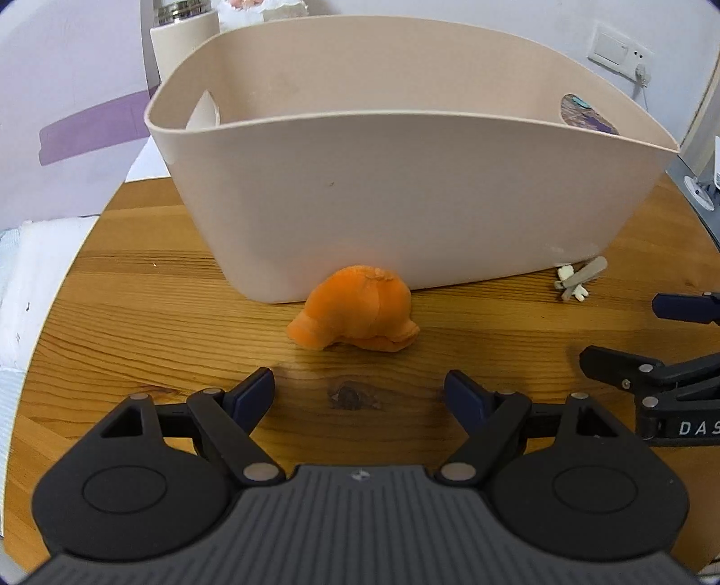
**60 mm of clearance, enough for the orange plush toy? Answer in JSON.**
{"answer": true}

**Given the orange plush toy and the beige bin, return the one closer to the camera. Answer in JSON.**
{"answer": "beige bin"}

